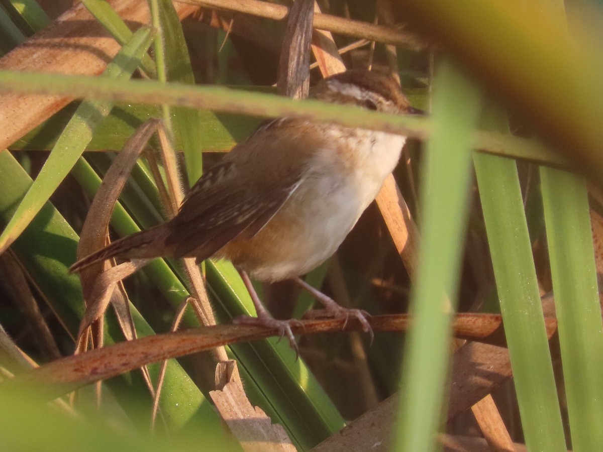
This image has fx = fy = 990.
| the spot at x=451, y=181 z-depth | 14.8 cm |
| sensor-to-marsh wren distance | 27.1 cm |
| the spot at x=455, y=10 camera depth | 13.1 cm |
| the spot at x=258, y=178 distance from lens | 27.7 cm |
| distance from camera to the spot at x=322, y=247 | 27.5 cm |
